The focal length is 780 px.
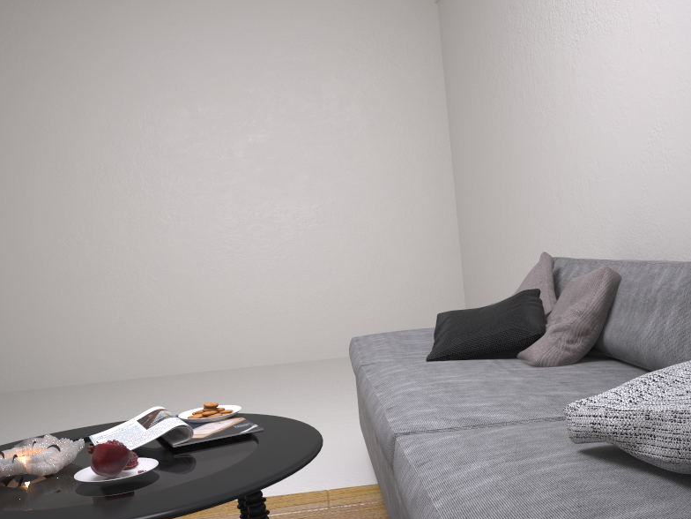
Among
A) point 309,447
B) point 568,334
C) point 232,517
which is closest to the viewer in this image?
point 309,447

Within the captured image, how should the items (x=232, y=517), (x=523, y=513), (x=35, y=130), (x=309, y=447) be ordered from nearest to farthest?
(x=523, y=513) < (x=309, y=447) < (x=232, y=517) < (x=35, y=130)

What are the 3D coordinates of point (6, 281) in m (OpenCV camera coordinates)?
(-2.75, 0.17, 6.42)

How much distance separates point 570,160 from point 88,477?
2.80 metres

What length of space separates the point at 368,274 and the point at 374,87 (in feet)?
5.17

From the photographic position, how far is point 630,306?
7.51 feet

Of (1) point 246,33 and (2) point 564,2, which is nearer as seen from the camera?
(2) point 564,2

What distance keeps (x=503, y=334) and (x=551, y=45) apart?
1.90m

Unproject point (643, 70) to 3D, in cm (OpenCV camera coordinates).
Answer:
(111, -71, 287)

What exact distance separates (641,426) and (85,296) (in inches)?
230

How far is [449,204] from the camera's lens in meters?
6.61

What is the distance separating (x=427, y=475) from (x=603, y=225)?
7.38 feet

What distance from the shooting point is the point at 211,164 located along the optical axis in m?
6.51

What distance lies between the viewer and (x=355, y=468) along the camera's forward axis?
3161 millimetres

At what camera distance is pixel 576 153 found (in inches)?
143

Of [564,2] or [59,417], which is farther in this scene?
[59,417]

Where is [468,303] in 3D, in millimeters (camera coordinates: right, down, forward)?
(1024, 363, 6480)

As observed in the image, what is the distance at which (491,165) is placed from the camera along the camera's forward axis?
528 cm

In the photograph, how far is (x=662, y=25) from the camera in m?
2.69

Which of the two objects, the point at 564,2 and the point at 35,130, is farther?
the point at 35,130

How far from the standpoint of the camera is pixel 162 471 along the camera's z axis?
65.0 inches

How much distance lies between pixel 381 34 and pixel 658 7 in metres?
4.08

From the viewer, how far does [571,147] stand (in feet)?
12.2
